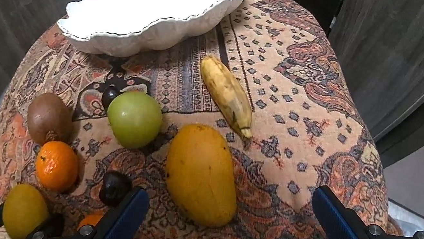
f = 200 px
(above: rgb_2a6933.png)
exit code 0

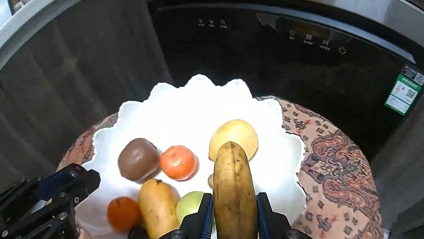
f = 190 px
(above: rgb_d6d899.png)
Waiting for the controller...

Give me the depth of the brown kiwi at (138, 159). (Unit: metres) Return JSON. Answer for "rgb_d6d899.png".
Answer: {"value_m": 0.219}
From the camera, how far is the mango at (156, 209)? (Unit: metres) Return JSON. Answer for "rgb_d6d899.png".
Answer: {"value_m": 0.190}
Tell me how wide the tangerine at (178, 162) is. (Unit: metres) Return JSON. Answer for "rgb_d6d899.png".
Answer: {"value_m": 0.044}
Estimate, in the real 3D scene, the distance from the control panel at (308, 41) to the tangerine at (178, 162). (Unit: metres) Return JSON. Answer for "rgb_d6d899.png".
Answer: {"value_m": 0.260}
